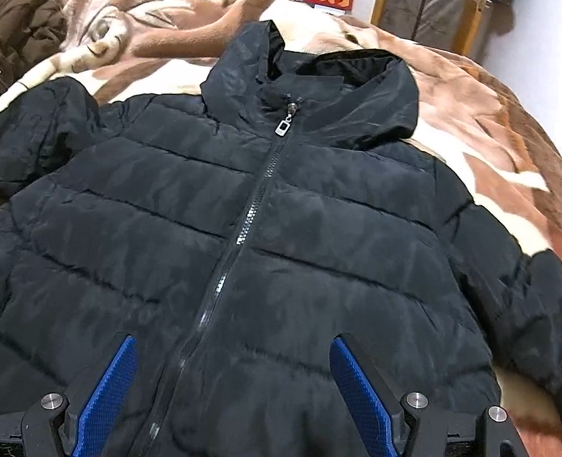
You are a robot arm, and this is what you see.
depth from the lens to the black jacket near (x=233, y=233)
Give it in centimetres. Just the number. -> 24.4
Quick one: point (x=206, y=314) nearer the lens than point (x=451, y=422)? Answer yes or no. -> no
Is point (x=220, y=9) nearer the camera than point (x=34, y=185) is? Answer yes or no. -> no
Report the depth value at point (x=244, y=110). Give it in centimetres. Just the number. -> 34.2
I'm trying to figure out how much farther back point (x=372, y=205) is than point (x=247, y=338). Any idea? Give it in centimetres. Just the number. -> 9.9
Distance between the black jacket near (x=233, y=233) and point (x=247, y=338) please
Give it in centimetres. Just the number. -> 9.0
